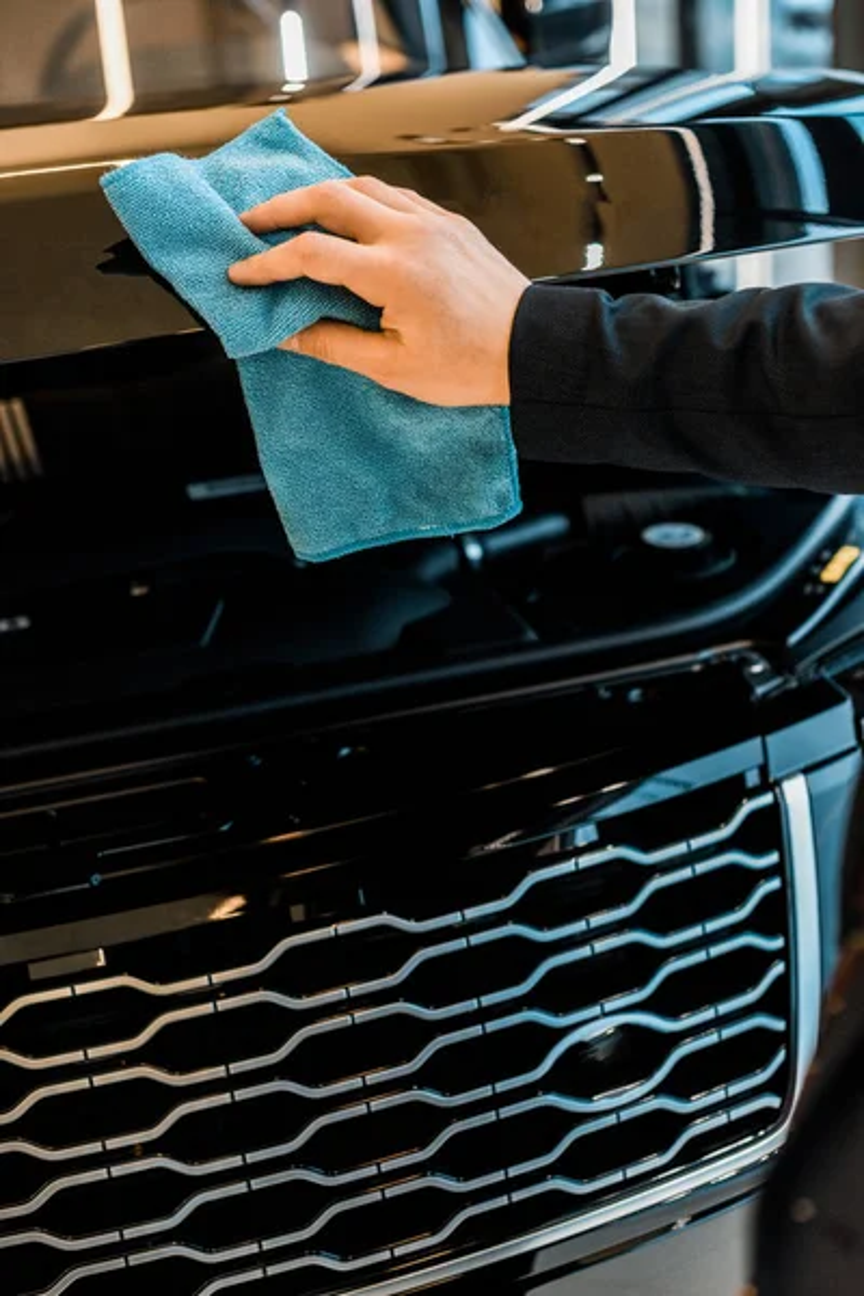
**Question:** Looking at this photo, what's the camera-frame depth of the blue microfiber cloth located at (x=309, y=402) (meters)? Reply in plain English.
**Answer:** The camera sees the blue microfiber cloth located at (x=309, y=402) at a depth of 1.222 meters.

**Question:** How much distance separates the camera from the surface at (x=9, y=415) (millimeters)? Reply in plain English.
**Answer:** From the lens, the surface at (x=9, y=415) is about 1561 millimeters away.

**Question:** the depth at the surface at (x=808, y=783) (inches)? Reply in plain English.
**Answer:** The camera sees the surface at (x=808, y=783) at a depth of 55.1 inches.

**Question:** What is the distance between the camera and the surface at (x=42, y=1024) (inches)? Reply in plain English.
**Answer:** The surface at (x=42, y=1024) appears at a camera distance of 48.8 inches.

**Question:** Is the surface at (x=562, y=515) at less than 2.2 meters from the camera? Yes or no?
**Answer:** yes

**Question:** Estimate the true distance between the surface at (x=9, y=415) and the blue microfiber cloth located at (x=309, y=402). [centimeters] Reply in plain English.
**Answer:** Straight-line distance, the surface at (x=9, y=415) to the blue microfiber cloth located at (x=309, y=402): 41.7 centimeters.

